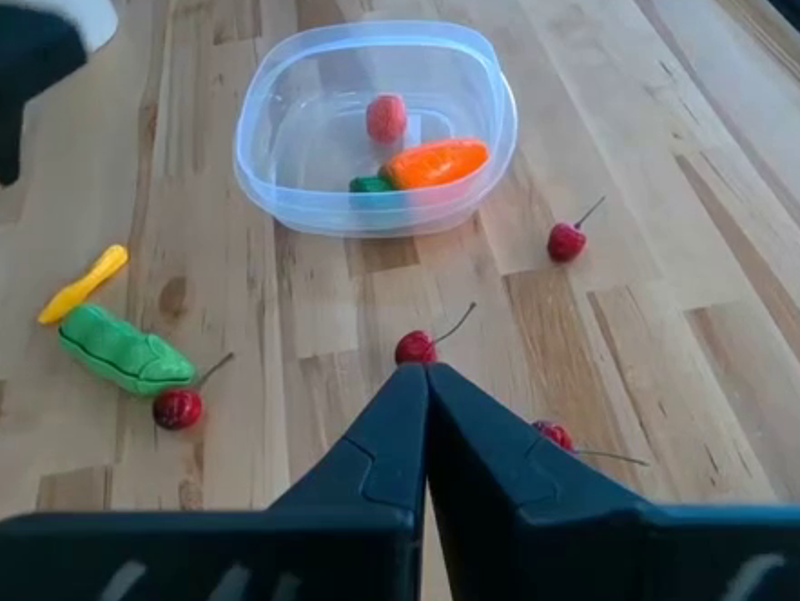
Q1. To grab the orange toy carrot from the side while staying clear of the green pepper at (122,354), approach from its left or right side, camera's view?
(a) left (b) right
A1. b

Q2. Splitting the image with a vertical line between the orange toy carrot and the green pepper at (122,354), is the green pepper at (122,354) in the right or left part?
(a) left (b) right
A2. a

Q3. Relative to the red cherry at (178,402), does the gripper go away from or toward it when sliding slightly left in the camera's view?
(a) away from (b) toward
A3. b

